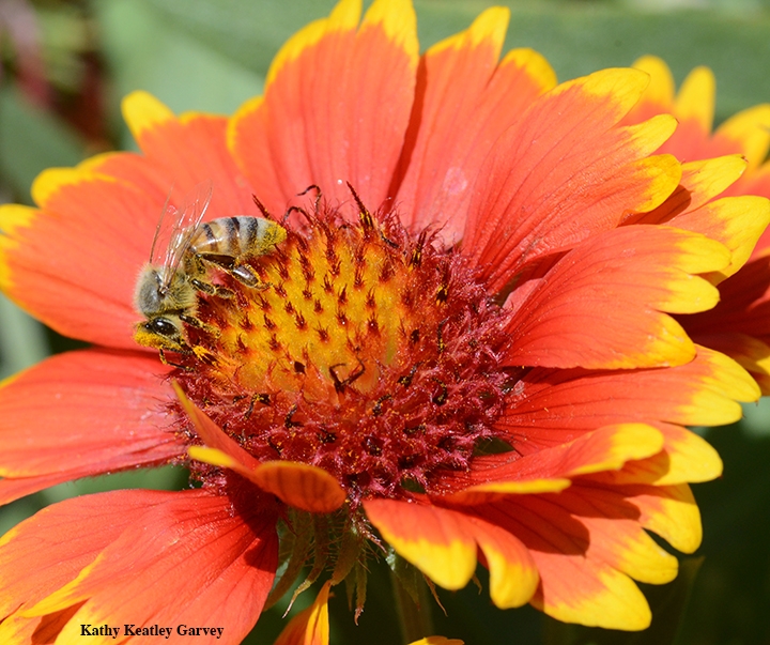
The true width of the flower center disc is 2.4 cm.
The red and yellow petal @ (625,400) lies at a distance from the flower center disc @ (354,357) of about 2.1 cm.
